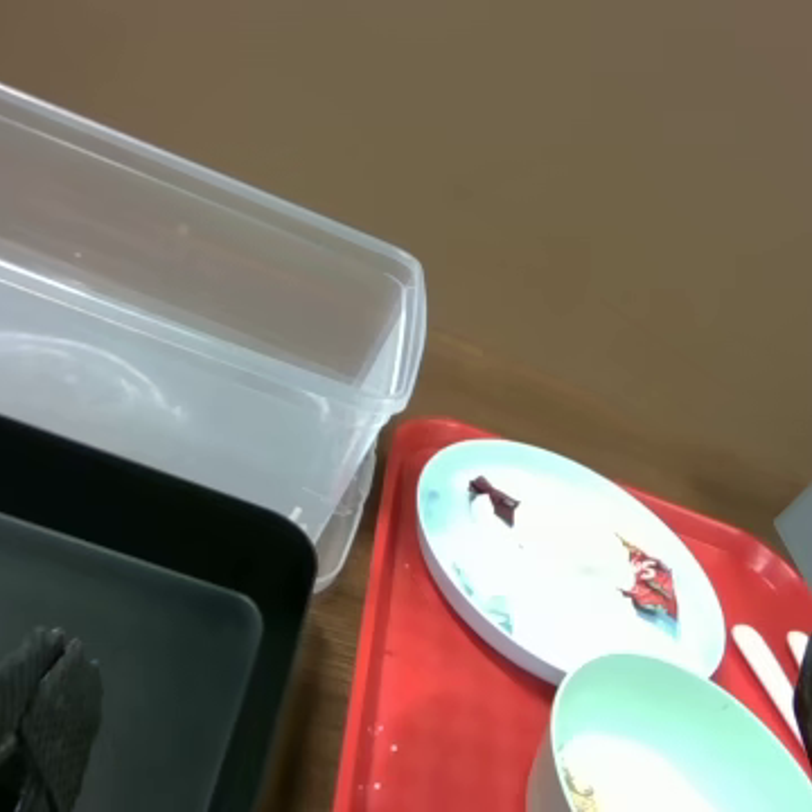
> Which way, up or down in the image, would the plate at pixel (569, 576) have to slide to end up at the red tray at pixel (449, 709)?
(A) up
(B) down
B
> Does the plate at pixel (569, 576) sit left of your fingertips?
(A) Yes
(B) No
B
